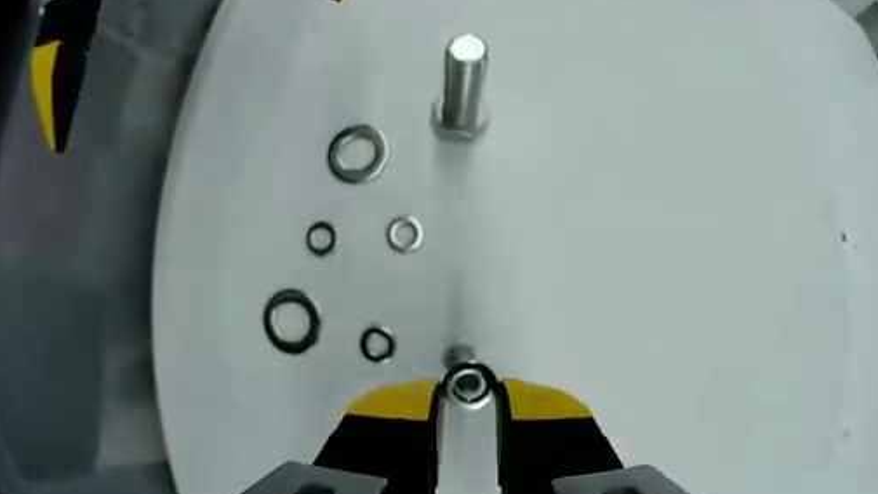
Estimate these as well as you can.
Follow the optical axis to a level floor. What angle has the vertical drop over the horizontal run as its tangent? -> about 80°
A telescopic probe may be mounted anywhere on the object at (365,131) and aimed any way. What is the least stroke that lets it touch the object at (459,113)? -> about 29 mm
